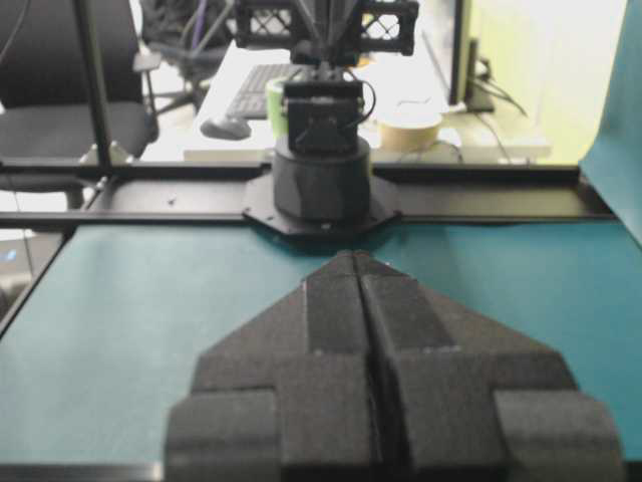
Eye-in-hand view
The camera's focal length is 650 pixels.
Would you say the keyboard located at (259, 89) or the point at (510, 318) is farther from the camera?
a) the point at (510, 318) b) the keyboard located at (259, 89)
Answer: b
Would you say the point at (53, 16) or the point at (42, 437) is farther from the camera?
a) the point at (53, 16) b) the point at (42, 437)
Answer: a
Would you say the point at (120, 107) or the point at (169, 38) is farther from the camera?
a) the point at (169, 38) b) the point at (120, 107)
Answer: a
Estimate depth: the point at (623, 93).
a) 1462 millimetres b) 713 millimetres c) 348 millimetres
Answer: b
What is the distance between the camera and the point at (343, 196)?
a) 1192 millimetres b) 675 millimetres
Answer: b
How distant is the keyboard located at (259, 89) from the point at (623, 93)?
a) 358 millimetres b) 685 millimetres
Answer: b
